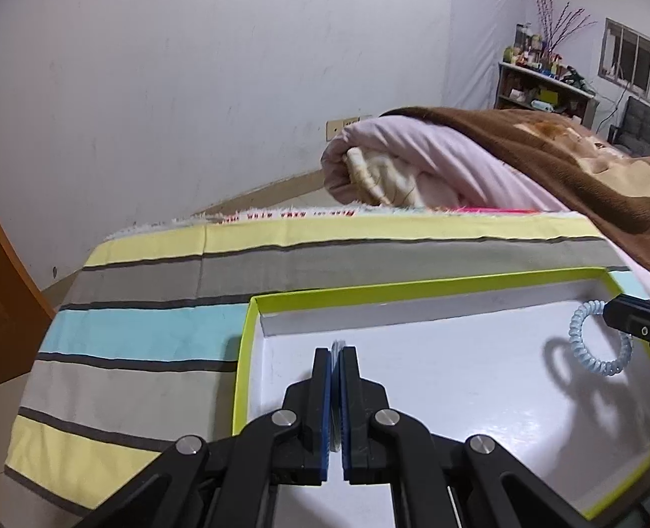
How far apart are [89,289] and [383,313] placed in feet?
0.804

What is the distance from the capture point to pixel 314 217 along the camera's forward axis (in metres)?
0.276

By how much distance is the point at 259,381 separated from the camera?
0.495 feet

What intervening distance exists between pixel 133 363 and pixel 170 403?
0.140ft

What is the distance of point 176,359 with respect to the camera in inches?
6.61

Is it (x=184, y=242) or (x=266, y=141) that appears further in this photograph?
(x=266, y=141)

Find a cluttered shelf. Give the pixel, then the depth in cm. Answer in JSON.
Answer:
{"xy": [542, 83], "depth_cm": 152.9}

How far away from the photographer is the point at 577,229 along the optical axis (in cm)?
26.8

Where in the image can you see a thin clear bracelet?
(336, 345)

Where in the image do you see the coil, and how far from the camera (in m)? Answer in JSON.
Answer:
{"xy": [577, 340], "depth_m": 0.139}

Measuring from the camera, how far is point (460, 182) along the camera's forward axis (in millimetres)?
433

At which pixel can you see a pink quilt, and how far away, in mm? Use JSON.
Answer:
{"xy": [417, 158], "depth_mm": 472}

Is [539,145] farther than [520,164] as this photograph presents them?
Yes

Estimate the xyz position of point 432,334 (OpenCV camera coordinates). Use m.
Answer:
(0.066, 0.043, 0.178)

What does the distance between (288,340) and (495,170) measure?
40.8 centimetres

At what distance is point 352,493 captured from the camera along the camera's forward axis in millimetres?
110

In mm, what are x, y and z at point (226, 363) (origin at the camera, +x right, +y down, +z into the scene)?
(-58, 58, 167)

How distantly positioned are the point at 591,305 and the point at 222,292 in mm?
262

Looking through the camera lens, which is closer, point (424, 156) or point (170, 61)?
point (424, 156)

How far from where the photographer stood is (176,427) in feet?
0.443

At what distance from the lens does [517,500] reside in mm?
40

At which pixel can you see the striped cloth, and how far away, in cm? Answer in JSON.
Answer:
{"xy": [148, 333], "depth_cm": 18.1}
